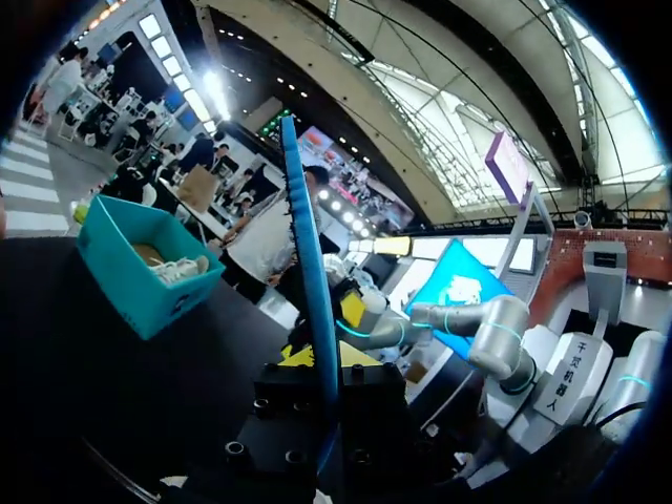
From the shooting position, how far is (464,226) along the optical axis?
4939mm

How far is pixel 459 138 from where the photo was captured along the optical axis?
14.125ft

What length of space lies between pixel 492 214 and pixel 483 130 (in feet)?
6.525

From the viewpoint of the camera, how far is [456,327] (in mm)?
471

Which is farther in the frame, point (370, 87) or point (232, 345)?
point (370, 87)

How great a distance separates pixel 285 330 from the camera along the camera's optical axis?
963mm

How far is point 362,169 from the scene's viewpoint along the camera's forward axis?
6.695 m

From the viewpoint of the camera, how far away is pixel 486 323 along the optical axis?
1.305 feet

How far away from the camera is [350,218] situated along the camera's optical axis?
6.908m

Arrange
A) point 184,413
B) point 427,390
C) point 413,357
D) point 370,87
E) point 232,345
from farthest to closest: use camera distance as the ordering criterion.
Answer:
point 370,87, point 413,357, point 427,390, point 232,345, point 184,413

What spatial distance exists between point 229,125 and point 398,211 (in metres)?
6.400

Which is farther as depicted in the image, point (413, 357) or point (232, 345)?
point (413, 357)

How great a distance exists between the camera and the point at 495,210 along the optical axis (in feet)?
13.513

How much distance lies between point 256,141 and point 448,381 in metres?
7.742

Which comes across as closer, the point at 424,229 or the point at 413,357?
the point at 413,357

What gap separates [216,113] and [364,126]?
15.885ft

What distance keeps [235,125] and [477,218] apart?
7833 millimetres

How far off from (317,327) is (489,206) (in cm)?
577.3

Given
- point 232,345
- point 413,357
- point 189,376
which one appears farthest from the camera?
point 413,357

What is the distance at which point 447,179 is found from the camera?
16.637ft

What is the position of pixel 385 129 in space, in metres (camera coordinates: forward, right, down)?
(5.129, 1.394, -3.418)

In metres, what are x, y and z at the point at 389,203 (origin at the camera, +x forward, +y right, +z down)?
(6.776, 1.756, -1.726)

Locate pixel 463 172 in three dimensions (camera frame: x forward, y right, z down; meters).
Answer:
(4.622, 3.272, -2.138)
